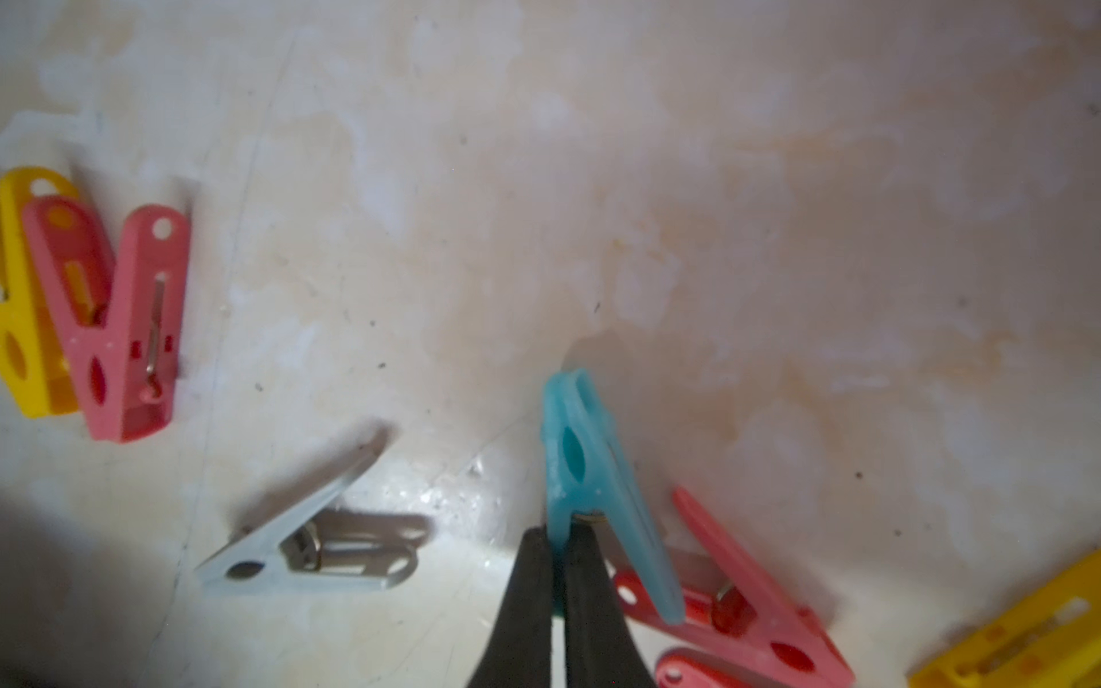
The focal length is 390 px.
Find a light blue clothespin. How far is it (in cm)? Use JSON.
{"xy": [590, 476], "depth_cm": 8.2}
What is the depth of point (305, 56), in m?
0.087
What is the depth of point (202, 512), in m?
0.109
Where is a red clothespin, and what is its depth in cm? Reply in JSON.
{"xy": [116, 309], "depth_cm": 8.8}
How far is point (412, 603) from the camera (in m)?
0.108
